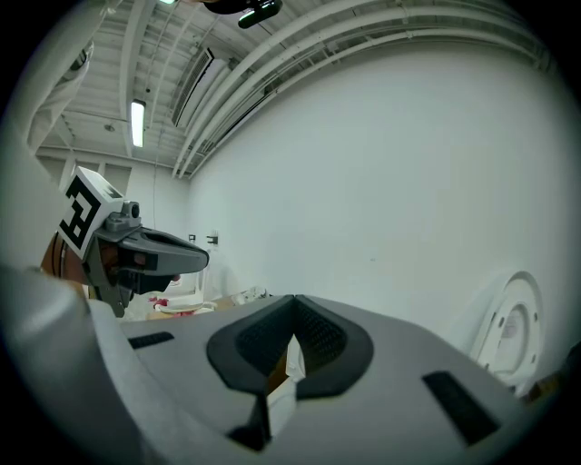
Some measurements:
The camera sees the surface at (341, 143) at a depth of 0.707 m.
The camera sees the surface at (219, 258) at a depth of 1.518 m.
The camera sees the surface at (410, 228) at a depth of 0.490 m.
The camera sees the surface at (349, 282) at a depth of 0.632 m.
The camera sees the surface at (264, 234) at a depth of 1.036 m.
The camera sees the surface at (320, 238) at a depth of 0.756 m.
